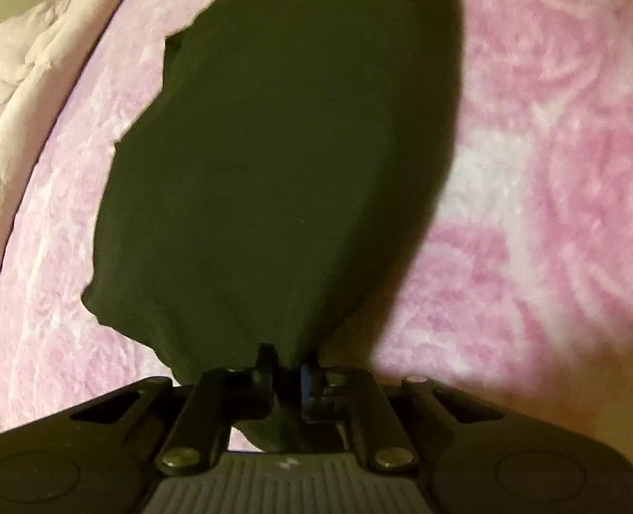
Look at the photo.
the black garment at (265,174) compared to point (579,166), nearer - Point (579,166)
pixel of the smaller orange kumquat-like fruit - No smaller orange kumquat-like fruit in this image
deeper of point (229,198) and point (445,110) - Point (229,198)
